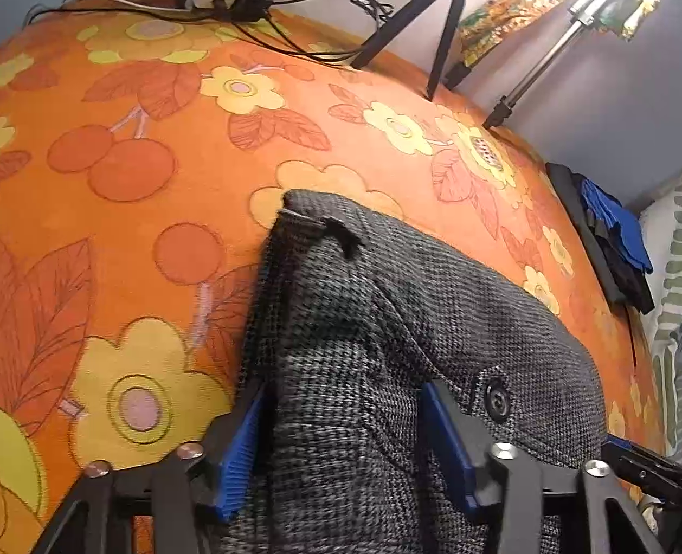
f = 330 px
Measured from the camera, is the grey houndstooth pants seen at (407,331) farther than the orange flowered bedspread seen at (82,184)?
Answer: Nope
nearer the camera? the spot at pixel (437,195) or the spot at pixel (182,475)
Answer: The spot at pixel (182,475) is closer.
I need the actual distance from the orange flowered bedspread seen at (82,184) to the spot at pixel (135,290), not the on-screen one.
Answer: Around 7.2 centimetres.
Is the spot at pixel (354,120) or is the spot at pixel (633,281) the farther one from the camera?
Answer: The spot at pixel (633,281).
Give me the depth of the spot at pixel (105,464).
Answer: It's roughly 6.1 centimetres from the lens.
The spot at pixel (135,290) is how far from the camera?
Answer: The depth is 12.1 centimetres.
How far from the camera would you say the spot at pixel (445,395) is?
Answer: Estimated at 9.7 centimetres.
